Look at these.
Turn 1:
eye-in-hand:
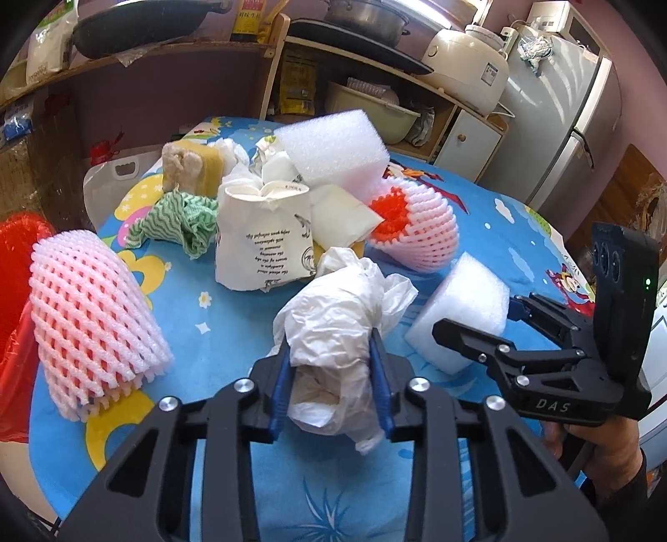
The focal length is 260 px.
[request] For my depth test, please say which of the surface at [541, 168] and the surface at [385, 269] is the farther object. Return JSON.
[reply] {"answer": "surface at [541, 168]"}
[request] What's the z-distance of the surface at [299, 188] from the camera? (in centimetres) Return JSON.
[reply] {"answer_cm": 14.0}
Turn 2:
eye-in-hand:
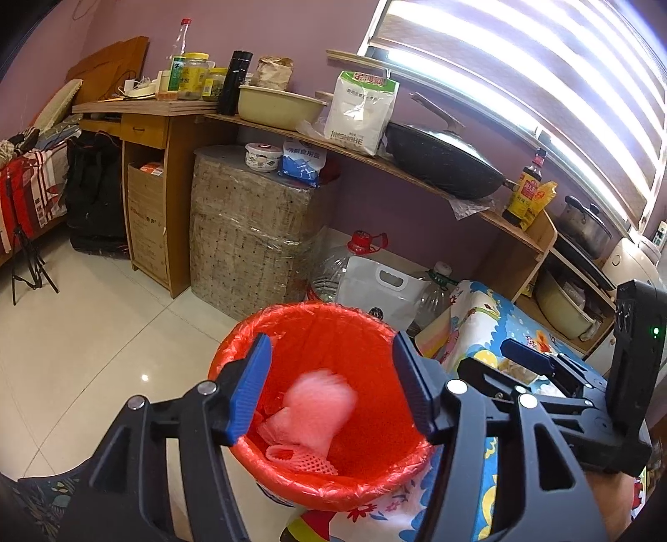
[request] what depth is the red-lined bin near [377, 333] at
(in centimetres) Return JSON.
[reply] {"answer_cm": 36.2}
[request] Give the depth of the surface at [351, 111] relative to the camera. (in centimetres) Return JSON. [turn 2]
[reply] {"answer_cm": 50.3}
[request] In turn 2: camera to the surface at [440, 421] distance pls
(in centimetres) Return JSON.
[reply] {"answer_cm": 6.3}
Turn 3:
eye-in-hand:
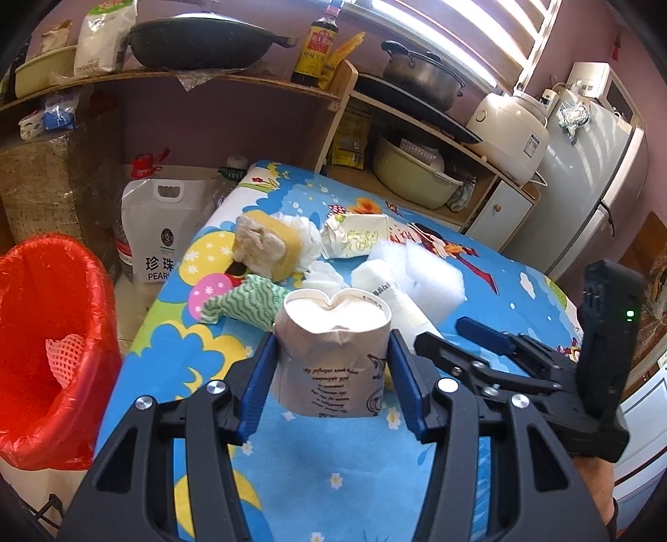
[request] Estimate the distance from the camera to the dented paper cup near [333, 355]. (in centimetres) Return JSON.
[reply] {"answer_cm": 10.4}
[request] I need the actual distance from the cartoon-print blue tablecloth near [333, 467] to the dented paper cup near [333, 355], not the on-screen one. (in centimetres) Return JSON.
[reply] {"answer_cm": 11.5}
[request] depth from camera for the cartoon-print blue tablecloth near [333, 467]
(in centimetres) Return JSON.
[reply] {"answer_cm": 14.8}
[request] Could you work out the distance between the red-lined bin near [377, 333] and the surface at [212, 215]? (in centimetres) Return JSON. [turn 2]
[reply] {"answer_cm": 60.2}
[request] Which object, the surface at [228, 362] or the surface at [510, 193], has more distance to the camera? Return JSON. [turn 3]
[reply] {"answer": "surface at [510, 193]"}
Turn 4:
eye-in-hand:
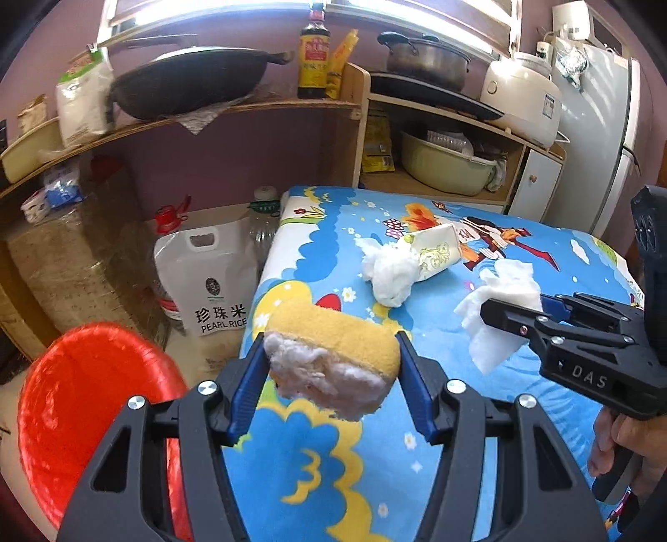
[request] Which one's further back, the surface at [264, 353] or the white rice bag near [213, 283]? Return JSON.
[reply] {"answer": "white rice bag near [213, 283]"}
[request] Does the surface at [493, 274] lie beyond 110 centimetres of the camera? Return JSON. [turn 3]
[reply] {"answer": false}
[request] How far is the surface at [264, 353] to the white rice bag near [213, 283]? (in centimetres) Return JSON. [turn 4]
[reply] {"answer_cm": 54.3}
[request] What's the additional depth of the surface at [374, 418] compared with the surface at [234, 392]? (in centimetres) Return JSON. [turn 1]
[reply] {"answer_cm": 3.3}
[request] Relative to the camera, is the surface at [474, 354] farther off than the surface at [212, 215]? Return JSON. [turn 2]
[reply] {"answer": false}
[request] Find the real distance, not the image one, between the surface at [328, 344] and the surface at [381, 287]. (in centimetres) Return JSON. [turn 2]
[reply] {"answer_cm": 37.9}
